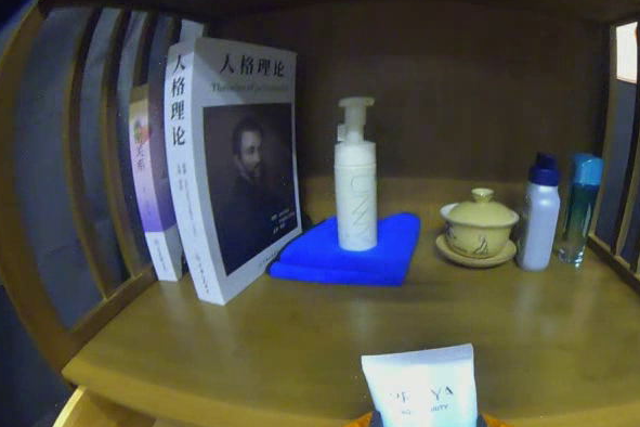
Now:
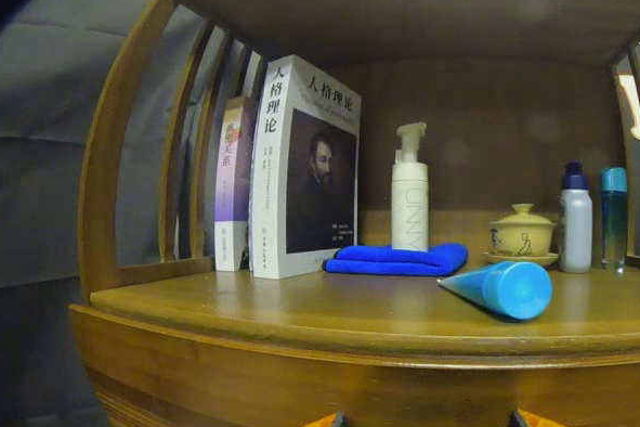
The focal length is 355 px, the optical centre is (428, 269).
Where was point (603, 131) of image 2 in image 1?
[587, 95]
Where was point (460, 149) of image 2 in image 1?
[417, 107]
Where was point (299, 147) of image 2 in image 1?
[218, 152]
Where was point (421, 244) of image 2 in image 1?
[369, 235]
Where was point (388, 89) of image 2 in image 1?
[329, 42]
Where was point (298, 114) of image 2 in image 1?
[210, 111]
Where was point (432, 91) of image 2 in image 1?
[384, 37]
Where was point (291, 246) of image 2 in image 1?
[229, 266]
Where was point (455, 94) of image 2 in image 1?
[412, 41]
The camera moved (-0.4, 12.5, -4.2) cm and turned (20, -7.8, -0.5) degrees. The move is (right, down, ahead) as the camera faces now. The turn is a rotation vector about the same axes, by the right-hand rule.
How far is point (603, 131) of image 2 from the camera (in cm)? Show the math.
In image 1: (587, 95)
Lens distortion: too large to triangulate
Depth ≈ 46.4 cm
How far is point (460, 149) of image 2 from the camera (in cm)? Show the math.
In image 1: (417, 107)
Lens distortion: too large to triangulate
Depth ≈ 49.7 cm
